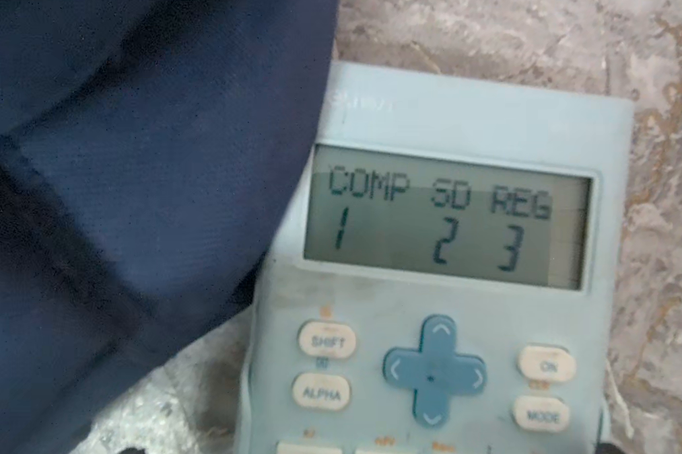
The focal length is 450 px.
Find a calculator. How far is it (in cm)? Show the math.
Pixel: (421, 425)
Edges: (251, 341), (605, 373)
Size in pixels = √((605 − 251)² + (373 − 341)²) = 355 px
Physical size ≈ 7.5 cm
Depth = focal length × physical size / size in pixels = 450 × 7.5 / 355 = 9.5 cm
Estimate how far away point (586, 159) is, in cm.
9.6
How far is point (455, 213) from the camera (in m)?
0.095
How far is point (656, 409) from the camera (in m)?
0.112
